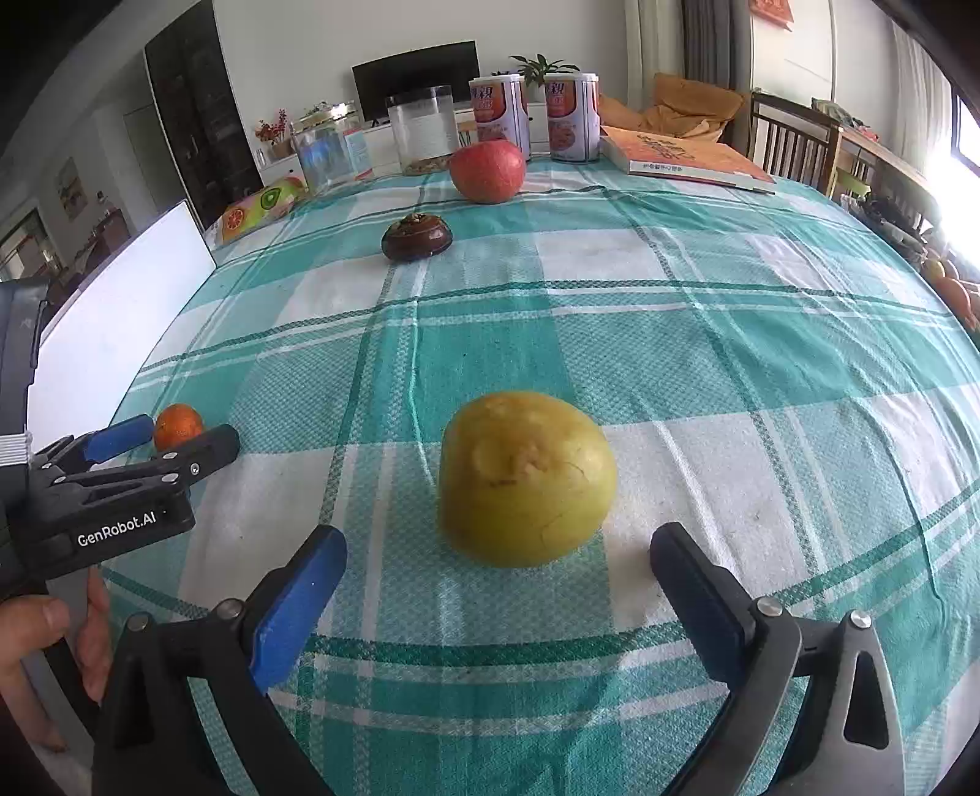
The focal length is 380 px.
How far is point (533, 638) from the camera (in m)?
0.10
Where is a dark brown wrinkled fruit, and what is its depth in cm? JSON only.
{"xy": [420, 236], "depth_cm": 22.2}
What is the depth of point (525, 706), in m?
0.08
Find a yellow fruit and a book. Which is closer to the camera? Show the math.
Yellow fruit: at (528, 468), depth ≈ 8.3 cm
Book: at (637, 153), depth ≈ 32.1 cm
Compare the depths: 8.3 < 32.1
Answer: yellow fruit
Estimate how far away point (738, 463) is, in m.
0.12
